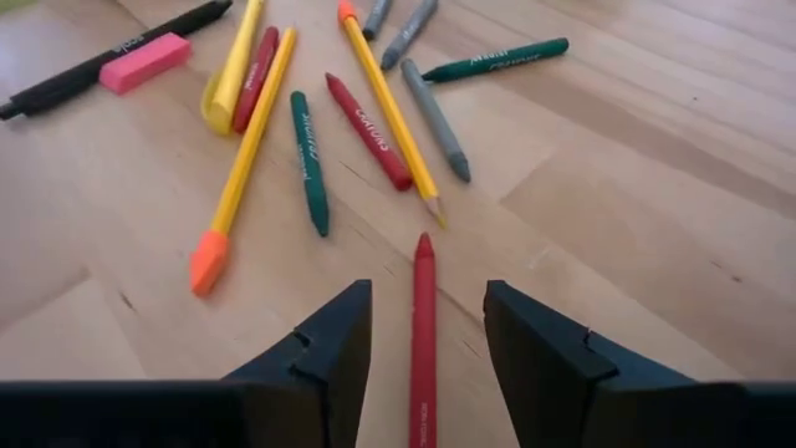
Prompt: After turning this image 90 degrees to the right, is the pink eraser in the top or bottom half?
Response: top

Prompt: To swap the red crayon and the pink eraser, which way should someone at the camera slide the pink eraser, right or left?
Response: right

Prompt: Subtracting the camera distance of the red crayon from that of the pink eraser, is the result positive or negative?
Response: positive

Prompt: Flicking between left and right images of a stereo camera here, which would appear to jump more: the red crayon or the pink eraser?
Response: the red crayon

